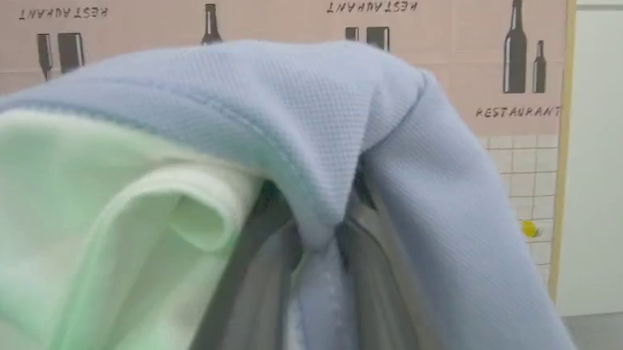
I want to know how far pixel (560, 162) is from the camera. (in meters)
0.803 m
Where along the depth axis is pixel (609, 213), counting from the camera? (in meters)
1.005 m
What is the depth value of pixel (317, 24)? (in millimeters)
733 mm
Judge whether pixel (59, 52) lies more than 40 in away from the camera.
No
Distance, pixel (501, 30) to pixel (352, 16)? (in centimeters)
28.7 cm
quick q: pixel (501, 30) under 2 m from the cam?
Yes
